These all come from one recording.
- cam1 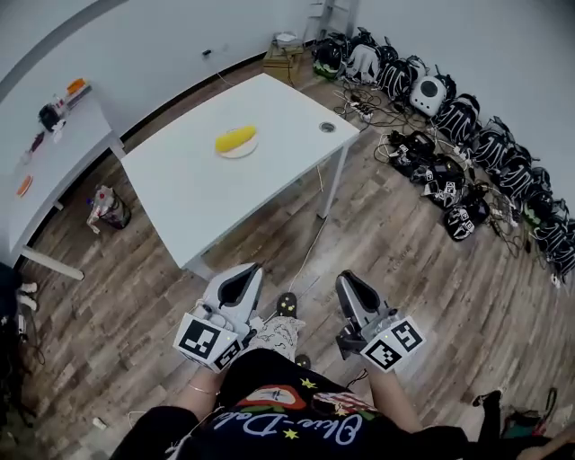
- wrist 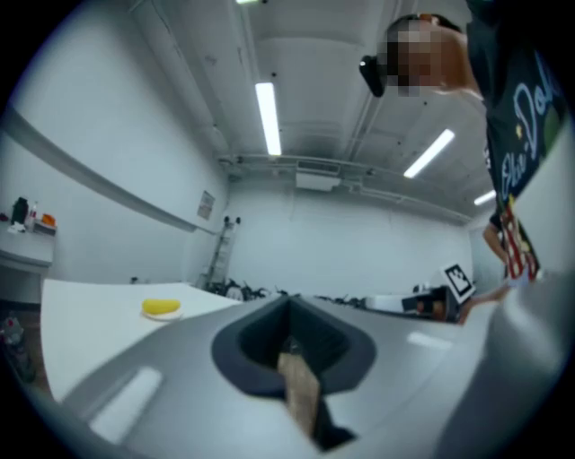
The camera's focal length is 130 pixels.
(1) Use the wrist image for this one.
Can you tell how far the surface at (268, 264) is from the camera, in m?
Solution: 3.03 m
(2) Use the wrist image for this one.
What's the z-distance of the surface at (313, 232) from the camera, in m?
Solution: 3.18 m
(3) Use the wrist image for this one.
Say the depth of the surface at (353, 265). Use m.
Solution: 2.94 m
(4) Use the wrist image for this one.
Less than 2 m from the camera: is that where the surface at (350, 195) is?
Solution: no
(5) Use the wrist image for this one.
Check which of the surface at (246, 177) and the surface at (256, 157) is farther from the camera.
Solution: the surface at (246, 177)
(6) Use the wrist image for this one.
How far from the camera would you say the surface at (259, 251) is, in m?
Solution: 3.11 m
